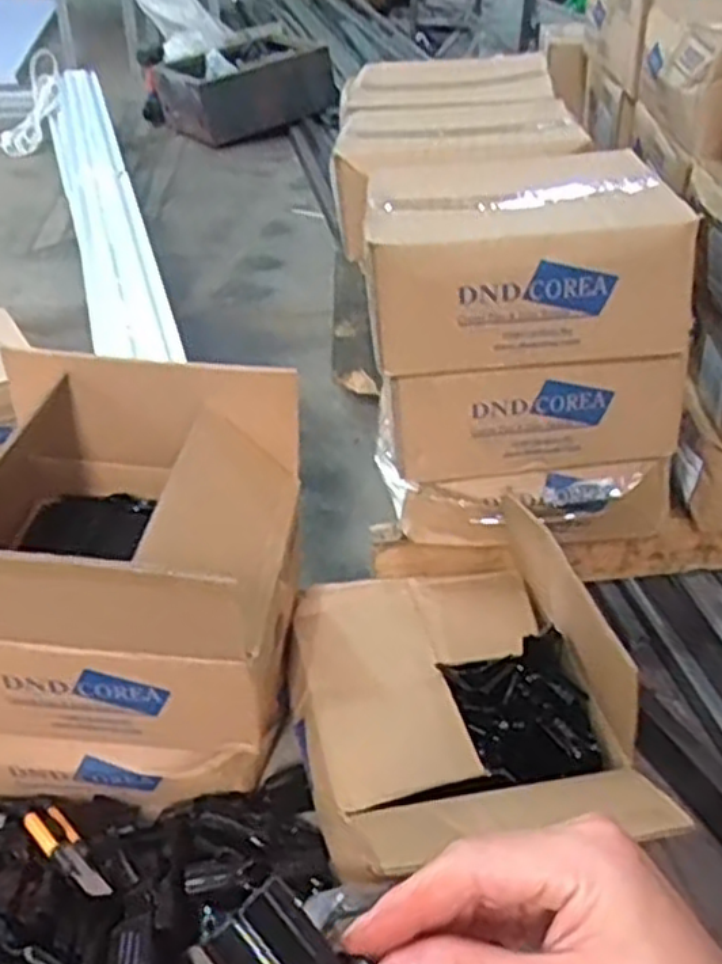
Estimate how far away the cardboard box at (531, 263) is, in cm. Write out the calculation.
Endpoints: (366, 276), (696, 248)
Actual span ≈ 33.6 cm
Apparent span = √((696 − 366)² + (276 − 248)²) = 331 px
Focal length ≈ 900 px
Depth = focal length × actual span ÷ apparent span = 900 × 33.6 ÷ 331 = 91.4 cm
